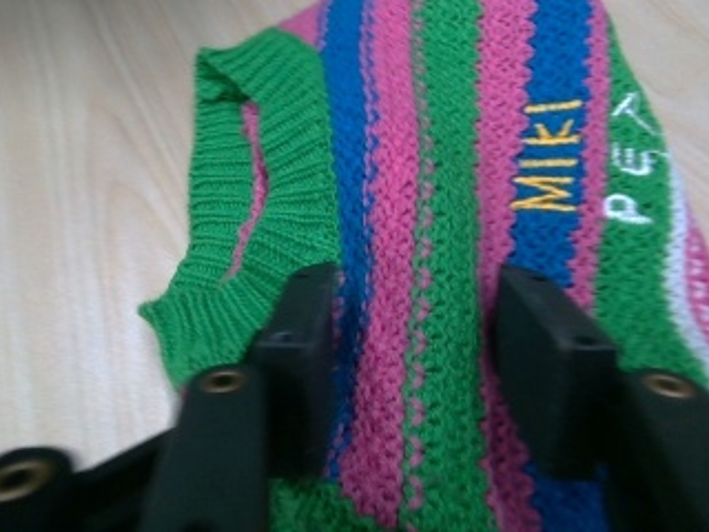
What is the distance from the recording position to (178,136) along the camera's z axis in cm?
16.2

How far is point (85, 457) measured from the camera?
115mm

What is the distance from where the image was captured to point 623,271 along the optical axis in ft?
0.299

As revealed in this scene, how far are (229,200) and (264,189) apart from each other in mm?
11

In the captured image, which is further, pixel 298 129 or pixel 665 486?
pixel 298 129

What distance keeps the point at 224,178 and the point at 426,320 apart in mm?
76

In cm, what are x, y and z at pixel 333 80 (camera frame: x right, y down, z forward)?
(-0.5, -4.6, 12.0)

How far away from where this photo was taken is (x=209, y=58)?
0.502ft

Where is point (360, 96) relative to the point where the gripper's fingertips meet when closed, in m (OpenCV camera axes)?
(-0.010, -0.048, 0.006)

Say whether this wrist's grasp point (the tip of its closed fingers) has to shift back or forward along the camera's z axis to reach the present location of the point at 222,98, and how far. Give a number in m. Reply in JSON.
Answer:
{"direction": "forward", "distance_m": 0.035}

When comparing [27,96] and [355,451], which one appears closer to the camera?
[355,451]

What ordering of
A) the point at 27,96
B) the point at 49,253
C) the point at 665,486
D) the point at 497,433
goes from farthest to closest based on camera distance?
1. the point at 27,96
2. the point at 49,253
3. the point at 497,433
4. the point at 665,486

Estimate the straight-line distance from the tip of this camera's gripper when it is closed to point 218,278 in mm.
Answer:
43

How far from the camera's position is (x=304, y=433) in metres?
0.070

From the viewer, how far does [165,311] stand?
0.124 metres

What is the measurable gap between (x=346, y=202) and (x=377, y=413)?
0.141ft

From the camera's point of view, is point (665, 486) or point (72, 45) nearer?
point (665, 486)

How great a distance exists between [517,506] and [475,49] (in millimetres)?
100

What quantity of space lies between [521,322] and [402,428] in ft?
0.089

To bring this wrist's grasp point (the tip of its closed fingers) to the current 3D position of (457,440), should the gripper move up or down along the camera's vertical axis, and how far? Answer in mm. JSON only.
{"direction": "down", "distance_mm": 23}

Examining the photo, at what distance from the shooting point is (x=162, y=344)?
11.8 cm

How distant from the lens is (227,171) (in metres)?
0.135

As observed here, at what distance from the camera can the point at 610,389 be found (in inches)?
2.52

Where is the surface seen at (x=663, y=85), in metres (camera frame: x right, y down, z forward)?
(0.097, -0.057, 0.148)

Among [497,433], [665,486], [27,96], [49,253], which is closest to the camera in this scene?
[665,486]

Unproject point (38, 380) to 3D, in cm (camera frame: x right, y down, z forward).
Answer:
(-8.2, 3.0, 12.6)

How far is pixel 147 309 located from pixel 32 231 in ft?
0.175
